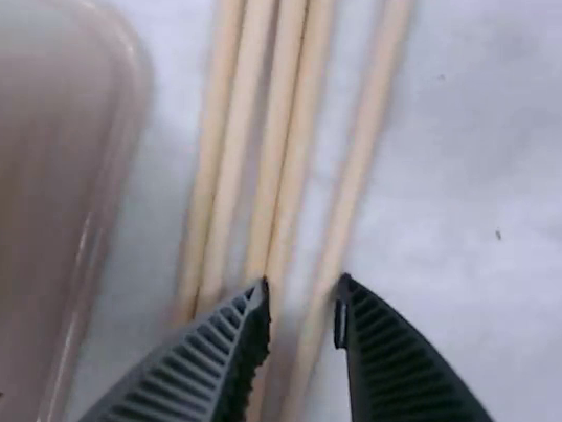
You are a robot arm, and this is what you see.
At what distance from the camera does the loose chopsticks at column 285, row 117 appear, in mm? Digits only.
112
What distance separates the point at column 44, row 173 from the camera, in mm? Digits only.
117
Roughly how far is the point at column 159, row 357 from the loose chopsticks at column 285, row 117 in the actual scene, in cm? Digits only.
6.0
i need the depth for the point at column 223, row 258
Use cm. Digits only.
12.7
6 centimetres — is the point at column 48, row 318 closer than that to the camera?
nope
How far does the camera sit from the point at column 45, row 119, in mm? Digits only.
112
